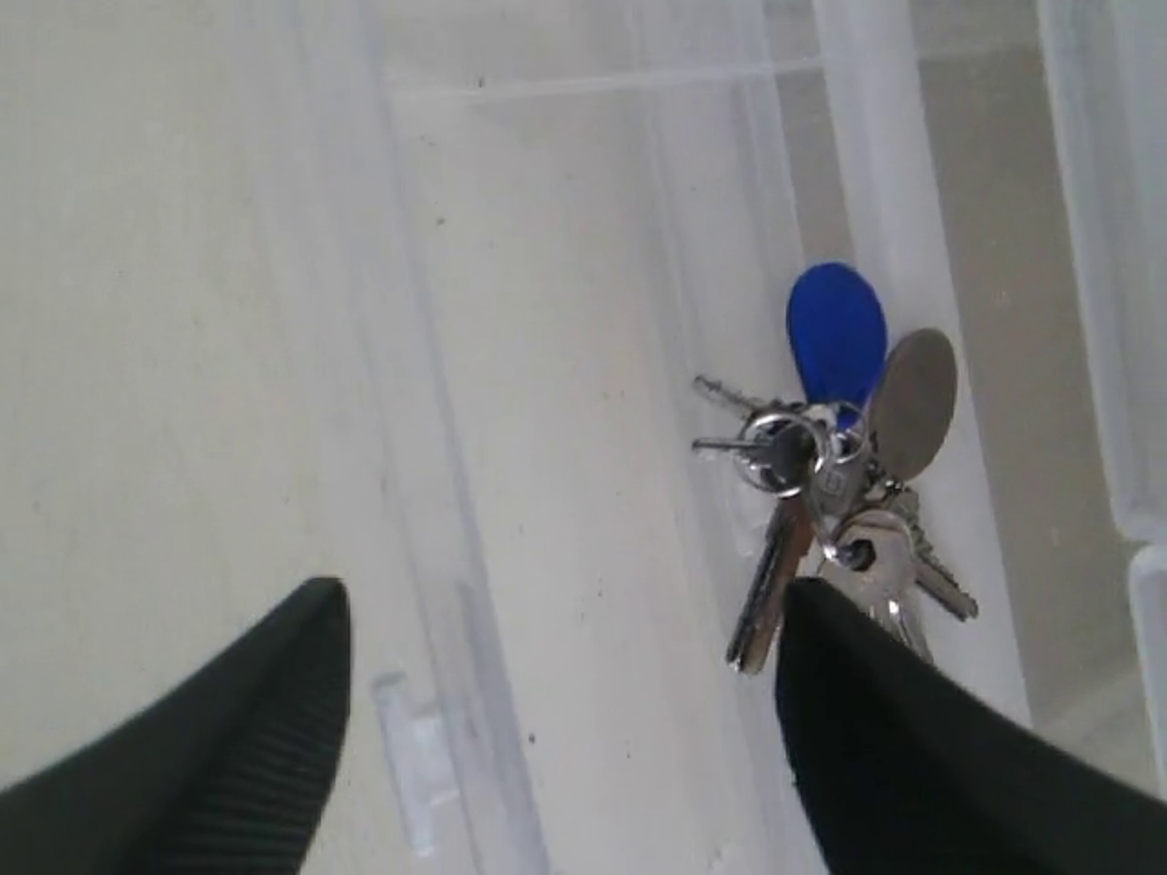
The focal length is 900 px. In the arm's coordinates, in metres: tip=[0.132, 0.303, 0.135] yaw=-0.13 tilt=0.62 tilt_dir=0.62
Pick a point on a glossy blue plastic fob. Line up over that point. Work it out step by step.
Glossy blue plastic fob: pixel (837, 329)
Spot straight below the gripper: (323, 532)
Gap right in the image ≈ 0.100 m
Gap up in the image ≈ 0.054 m
Image right, in the arm's axes = (cos(yaw), sin(yaw)) = (cos(-0.13), sin(-0.13)) = (0.992, -0.130)
Image up, in the arm's axes = (-sin(yaw), cos(yaw)) = (0.130, 0.992)
Move = gap right × image right + gap up × image up = 0.100 × (0.992, -0.130) + 0.054 × (0.130, 0.992) = (0.106, 0.041) m
Target = tip + move = (0.132, 0.303) + (0.106, 0.041) = (0.238, 0.344) m
Length of the move = √(0.106² + 0.041²) = 0.114 m
Lined up before moving (within 0.02 m)? 0.114 ≥ 0.02, so no
